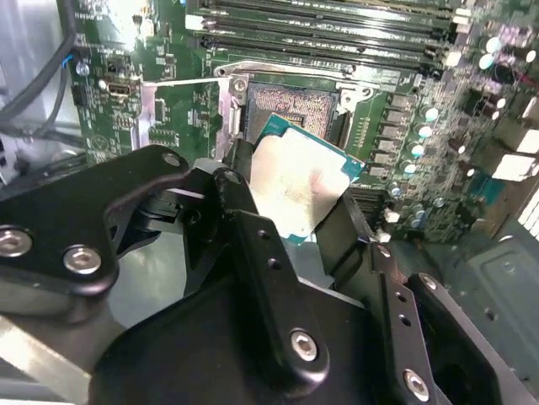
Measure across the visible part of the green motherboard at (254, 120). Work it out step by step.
Actual size ≈ 29.6 cm
Edges: (80, 120), (520, 120)
Apparent size = 520 - 80 = 440 px
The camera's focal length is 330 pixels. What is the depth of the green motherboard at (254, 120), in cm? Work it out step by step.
Distance = focal length · actual size / apparent size = 330 · 29.6 / 440 = 22.2 cm
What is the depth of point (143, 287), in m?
0.218
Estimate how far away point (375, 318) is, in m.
0.086
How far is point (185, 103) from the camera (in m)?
0.224
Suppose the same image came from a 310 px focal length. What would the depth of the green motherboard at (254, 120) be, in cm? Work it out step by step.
Distance = focal length · actual size / apparent size = 310 · 29.6 / 440 = 20.9 cm
